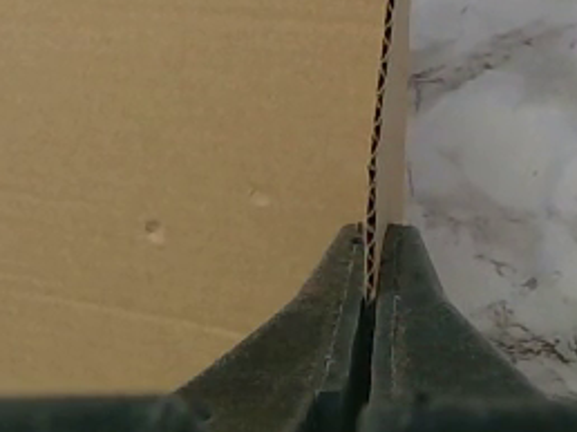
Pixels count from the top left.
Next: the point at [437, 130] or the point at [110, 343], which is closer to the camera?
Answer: The point at [110, 343]
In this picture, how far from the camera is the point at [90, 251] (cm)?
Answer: About 18.9 cm
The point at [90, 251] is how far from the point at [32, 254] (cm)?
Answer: About 1.5 cm
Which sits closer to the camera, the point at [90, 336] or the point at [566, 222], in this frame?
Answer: The point at [90, 336]
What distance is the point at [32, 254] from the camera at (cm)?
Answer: About 19.6 cm
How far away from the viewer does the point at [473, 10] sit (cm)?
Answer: About 29.8 cm
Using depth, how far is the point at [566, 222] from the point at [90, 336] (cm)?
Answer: About 14.6 cm
